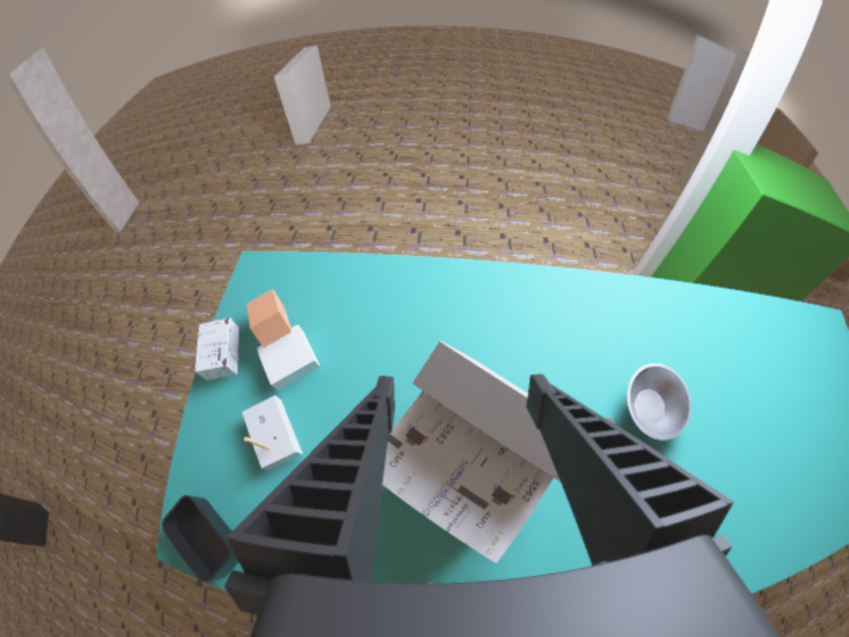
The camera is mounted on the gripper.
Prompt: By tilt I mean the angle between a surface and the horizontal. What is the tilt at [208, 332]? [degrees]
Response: 0

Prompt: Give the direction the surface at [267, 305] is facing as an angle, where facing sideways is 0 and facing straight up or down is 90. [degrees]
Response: 66

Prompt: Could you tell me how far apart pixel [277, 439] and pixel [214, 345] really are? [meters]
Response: 0.17

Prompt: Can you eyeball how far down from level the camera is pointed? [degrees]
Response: 61

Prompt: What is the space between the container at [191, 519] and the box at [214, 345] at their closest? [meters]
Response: 0.18

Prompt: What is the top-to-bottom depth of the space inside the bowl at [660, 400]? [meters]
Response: 0.03

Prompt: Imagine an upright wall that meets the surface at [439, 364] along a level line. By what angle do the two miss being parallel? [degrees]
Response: 68

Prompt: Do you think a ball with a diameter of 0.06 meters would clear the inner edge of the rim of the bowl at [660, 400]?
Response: Yes.

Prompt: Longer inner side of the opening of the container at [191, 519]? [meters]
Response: 0.10

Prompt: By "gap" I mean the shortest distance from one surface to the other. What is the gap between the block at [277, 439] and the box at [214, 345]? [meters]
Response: 0.07

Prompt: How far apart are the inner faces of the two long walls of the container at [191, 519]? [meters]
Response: 0.07

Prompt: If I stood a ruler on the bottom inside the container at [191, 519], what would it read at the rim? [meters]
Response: 0.03

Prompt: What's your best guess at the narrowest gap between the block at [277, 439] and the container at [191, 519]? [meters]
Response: 0.10

